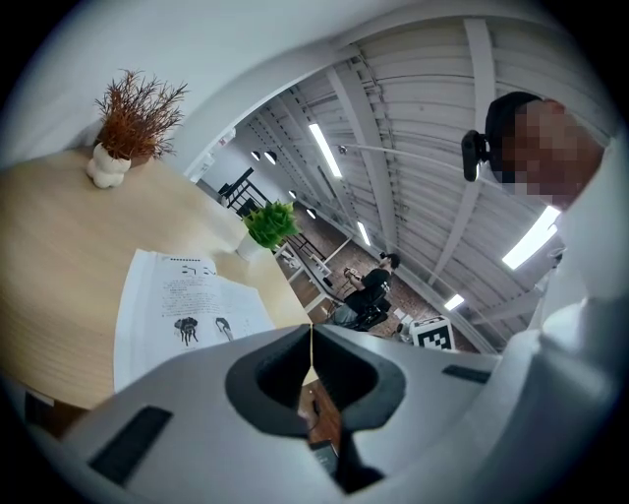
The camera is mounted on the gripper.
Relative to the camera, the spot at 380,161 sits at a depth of 216.4 cm.
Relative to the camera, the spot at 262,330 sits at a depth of 33.3 cm.
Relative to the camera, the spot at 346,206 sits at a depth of 437.3 cm.
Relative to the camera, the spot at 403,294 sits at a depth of 398.3 cm.
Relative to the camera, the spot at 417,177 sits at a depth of 199.6 cm.
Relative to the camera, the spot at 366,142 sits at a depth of 182.7 cm.
